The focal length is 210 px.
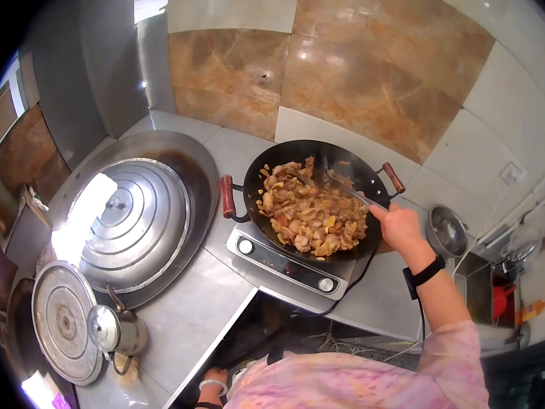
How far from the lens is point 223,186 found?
48.2 centimetres

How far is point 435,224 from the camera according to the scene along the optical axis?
705mm

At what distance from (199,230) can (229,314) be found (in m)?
0.374

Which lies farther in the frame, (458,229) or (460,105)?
(458,229)

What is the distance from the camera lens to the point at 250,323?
1110mm

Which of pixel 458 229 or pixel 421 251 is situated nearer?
pixel 421 251

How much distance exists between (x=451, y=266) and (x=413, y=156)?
1.673ft

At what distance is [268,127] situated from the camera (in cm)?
85.5

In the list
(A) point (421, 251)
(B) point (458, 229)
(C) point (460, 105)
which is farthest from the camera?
(B) point (458, 229)

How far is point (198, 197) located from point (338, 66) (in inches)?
28.51

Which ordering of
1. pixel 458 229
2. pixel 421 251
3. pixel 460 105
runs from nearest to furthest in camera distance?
pixel 421 251 → pixel 460 105 → pixel 458 229

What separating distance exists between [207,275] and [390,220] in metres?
0.489

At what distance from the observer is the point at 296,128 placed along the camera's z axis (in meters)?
0.835

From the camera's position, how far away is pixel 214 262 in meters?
0.581

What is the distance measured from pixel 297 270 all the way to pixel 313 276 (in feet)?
0.145

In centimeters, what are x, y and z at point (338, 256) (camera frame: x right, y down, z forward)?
(16.4, 13.0, 49.8)

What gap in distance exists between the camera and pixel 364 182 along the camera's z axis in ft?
1.977

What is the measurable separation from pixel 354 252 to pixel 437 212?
0.529 metres

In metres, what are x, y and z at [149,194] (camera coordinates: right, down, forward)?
(-0.521, -0.047, 0.777)

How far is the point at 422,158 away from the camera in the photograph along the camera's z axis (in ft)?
2.050

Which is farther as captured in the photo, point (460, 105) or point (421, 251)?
point (460, 105)

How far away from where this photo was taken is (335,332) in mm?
1050

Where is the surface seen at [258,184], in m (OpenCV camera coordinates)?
(-0.038, -0.056, 0.579)
